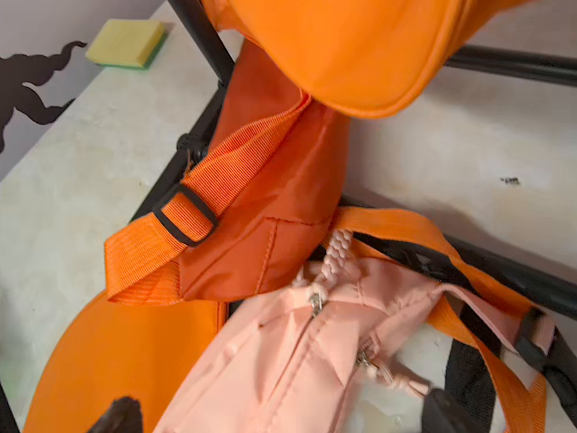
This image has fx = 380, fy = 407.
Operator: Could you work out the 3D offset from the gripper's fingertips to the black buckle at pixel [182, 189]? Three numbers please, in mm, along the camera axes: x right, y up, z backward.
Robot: [-71, 56, -181]
